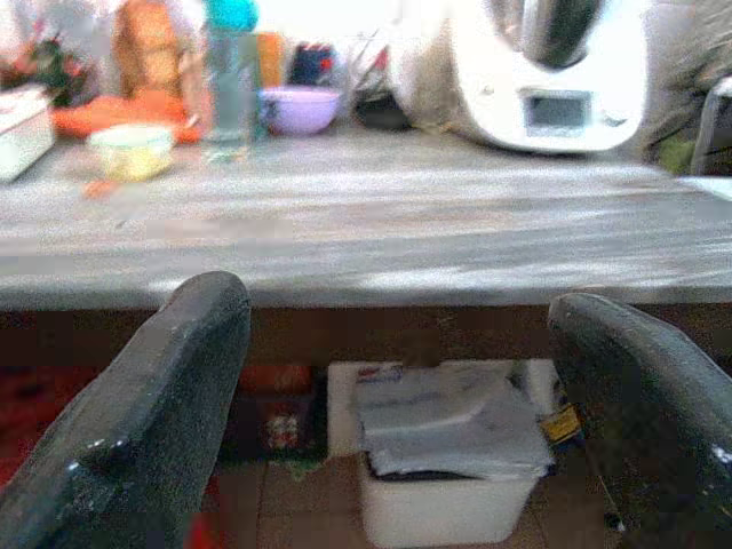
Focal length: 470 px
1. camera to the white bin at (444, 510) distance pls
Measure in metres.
0.818 metres
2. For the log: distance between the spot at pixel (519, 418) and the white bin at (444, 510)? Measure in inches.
8.3 inches
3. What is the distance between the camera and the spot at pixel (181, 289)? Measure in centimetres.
8.8 centimetres
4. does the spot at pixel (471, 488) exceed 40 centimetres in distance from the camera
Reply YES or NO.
YES
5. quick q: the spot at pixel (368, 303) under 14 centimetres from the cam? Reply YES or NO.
NO
